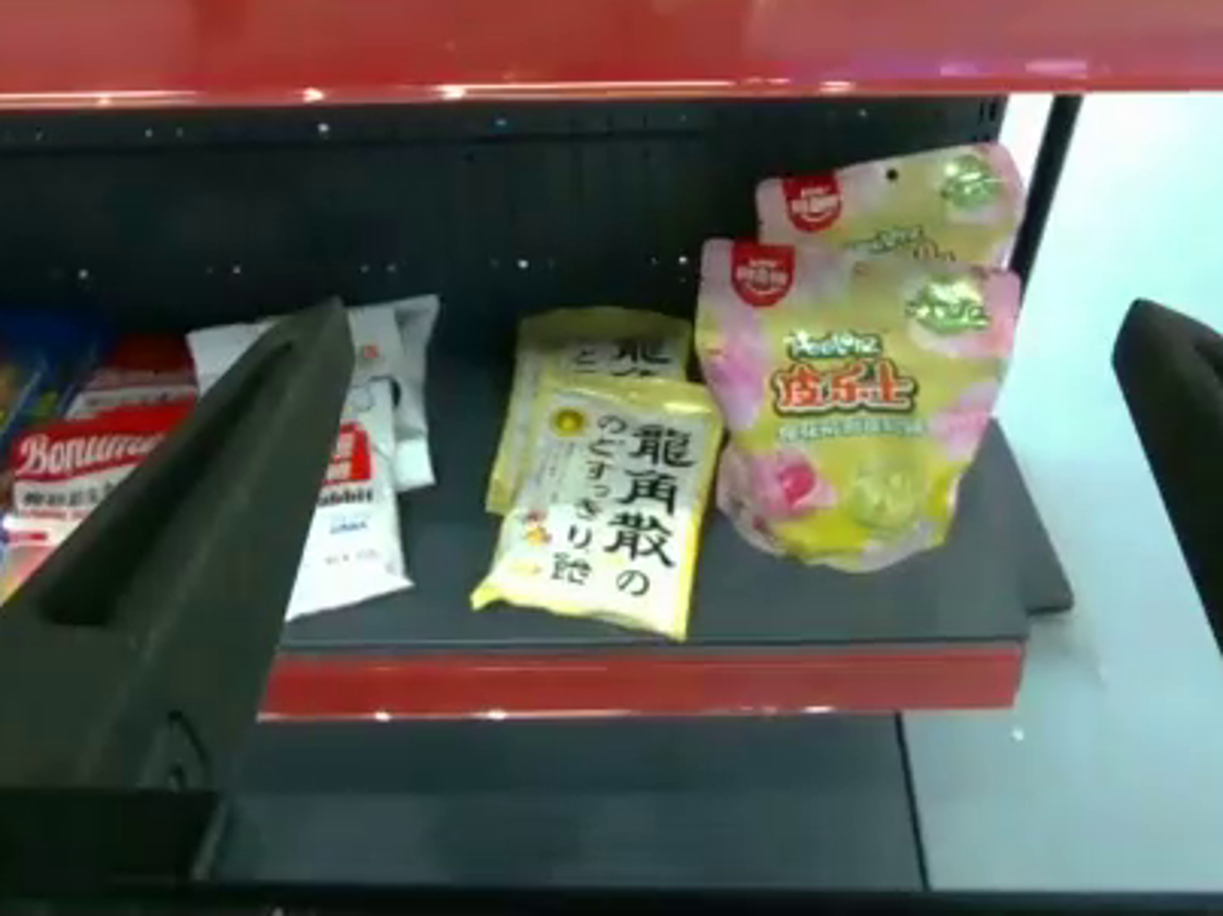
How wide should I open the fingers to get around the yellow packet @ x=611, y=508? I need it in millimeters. Probably around 120 millimeters.
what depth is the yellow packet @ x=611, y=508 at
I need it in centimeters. 63.9 centimeters from the camera.
